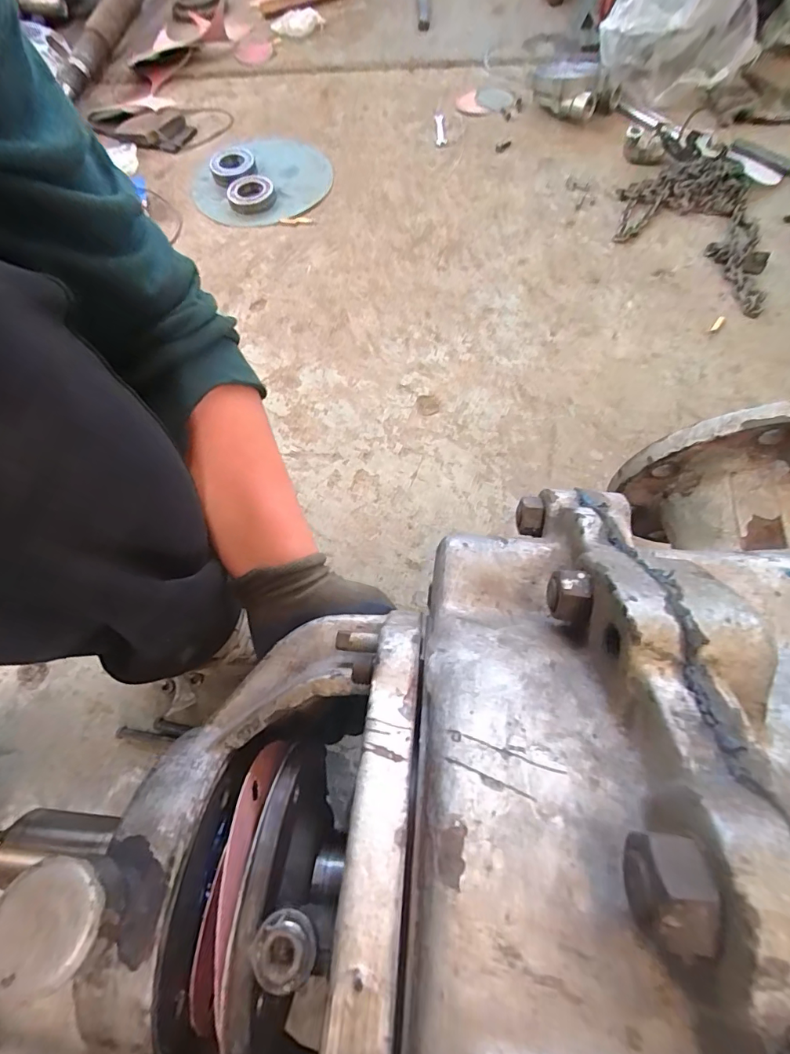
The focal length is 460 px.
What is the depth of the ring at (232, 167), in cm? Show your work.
Edge pixels: (212, 176), (253, 154)
Actual size ≈ 10.1 cm
Size in pixels = √((253 − 212)² + (176 − 154)²) = 47 px
Depth = focal length × actual size / size in pixels = 460 × 10.1 / 47 = 98.9 cm
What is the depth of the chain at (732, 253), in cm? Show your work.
Edge pixels: (742, 172), (742, 313)
Actual size ≈ 26.5 cm
Size in pixels = 313 − 172 = 141 px
Depth = focal length × actual size / size in pixels = 460 × 26.5 / 141 = 86.5 cm
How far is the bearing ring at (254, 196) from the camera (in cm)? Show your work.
Edge pixels: (226, 194), (275, 194)
Actual size ≈ 10.3 cm
Size in pixels = 275 − 226 = 49 px
Depth = focal length × actual size / size in pixels = 460 × 10.3 / 49 = 96.7 cm
